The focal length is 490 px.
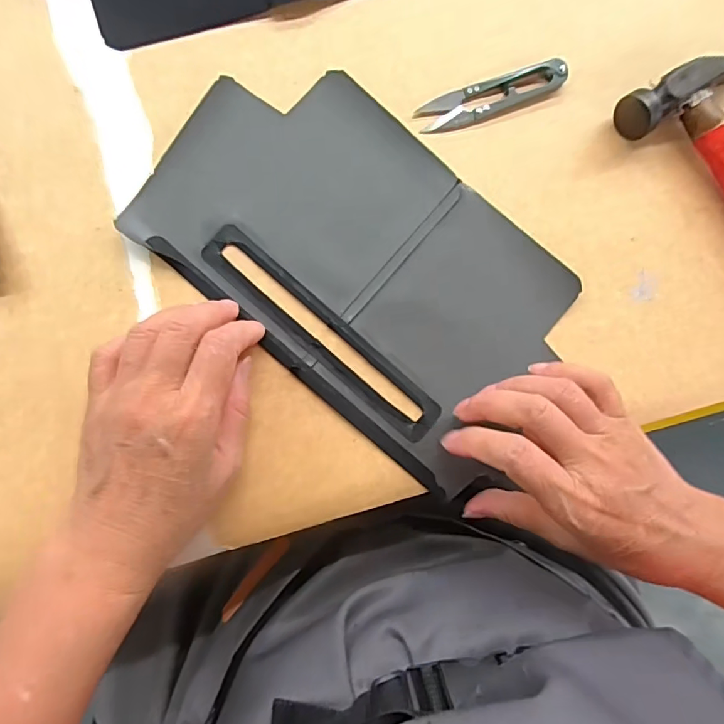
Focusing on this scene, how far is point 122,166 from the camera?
0.986 feet

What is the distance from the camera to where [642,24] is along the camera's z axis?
1.115ft

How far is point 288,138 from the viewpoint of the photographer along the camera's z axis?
312 mm

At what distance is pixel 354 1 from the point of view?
0.32m

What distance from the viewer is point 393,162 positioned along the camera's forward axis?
1.032ft

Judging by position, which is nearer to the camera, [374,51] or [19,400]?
[19,400]

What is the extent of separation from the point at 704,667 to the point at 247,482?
232 millimetres

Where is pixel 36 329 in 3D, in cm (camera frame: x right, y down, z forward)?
(-19.3, -2.0, 29.3)

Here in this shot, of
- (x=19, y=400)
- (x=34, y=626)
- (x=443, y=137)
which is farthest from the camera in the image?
(x=443, y=137)

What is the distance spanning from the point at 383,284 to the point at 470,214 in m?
0.07

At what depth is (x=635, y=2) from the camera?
34.0cm

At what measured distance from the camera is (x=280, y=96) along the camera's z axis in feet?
1.03

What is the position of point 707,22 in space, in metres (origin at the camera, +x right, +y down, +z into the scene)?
(0.241, -0.237, 0.345)

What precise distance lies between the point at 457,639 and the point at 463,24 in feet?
1.25

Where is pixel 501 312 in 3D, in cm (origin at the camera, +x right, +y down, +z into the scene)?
(9.0, -3.2, 31.7)

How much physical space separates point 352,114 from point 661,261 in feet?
0.74

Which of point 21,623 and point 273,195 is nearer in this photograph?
point 21,623

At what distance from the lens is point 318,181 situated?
0.31 metres

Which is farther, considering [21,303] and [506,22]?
[506,22]

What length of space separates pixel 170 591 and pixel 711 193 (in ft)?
1.63

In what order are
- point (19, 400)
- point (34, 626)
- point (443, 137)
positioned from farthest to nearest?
point (443, 137) > point (19, 400) > point (34, 626)

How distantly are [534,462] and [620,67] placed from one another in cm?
27.7

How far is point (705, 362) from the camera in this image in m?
0.32
